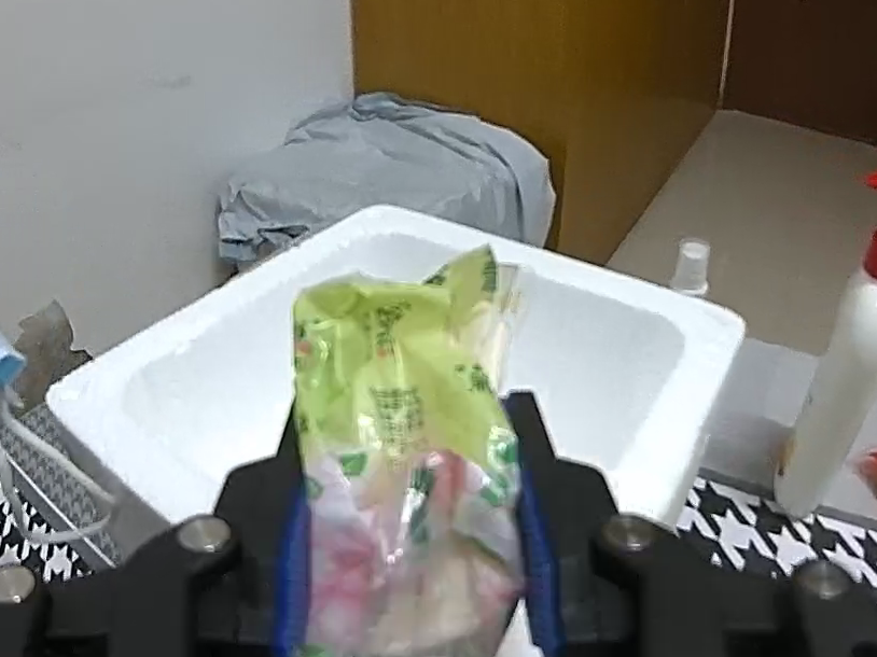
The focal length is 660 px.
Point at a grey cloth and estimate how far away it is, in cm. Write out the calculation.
Position in the image: (378, 150)
Opposite edges: (227, 182), (547, 163)
Apparent size = sqrt((547 - 227)**2 + (182 - 163)**2) = 321 px
Physical size ~ 69.0 cm
Depth = focal length * physical size / apparent size = 660 * 69.0 / 321 = 141.9 cm
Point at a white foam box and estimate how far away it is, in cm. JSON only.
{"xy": [624, 363], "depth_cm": 23.8}
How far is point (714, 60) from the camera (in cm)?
310.4
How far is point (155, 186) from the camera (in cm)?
124.9
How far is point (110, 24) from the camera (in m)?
1.059
